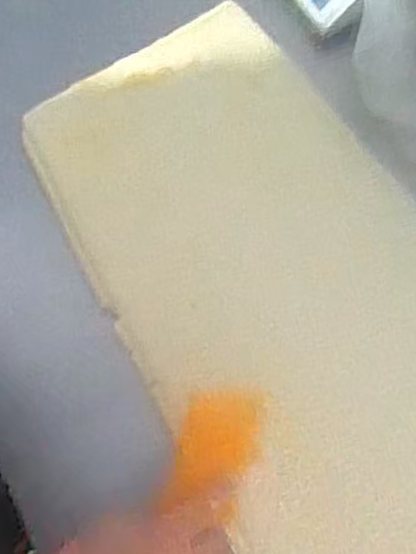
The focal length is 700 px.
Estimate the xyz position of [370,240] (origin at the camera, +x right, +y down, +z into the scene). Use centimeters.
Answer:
(16.5, -3.8, 70.5)

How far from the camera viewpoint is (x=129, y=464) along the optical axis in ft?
2.315

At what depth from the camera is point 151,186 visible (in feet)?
2.360

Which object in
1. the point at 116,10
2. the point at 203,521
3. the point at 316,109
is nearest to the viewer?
the point at 203,521

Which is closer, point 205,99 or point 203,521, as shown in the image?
point 203,521

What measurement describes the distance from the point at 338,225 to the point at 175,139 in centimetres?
19.0

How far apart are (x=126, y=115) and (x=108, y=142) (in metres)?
0.034

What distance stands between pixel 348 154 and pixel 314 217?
74mm

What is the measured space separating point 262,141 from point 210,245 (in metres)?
0.119

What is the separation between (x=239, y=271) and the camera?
71.4cm

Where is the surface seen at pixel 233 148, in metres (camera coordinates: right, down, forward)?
(0.026, -0.133, 0.710)

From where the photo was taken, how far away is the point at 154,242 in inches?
28.22

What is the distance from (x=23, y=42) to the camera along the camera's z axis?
30.72 inches

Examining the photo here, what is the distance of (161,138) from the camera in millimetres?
716

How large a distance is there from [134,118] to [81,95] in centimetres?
6.2

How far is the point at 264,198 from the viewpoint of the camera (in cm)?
71.2

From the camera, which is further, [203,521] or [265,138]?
[265,138]

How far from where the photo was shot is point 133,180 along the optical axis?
0.721 m

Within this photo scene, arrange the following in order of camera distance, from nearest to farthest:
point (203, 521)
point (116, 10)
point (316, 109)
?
1. point (203, 521)
2. point (316, 109)
3. point (116, 10)

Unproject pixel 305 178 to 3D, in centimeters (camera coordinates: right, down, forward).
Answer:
(10.0, -10.2, 70.9)

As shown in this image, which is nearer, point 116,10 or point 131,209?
point 131,209

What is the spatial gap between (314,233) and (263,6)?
28.1 centimetres

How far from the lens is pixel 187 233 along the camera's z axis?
2.350 feet
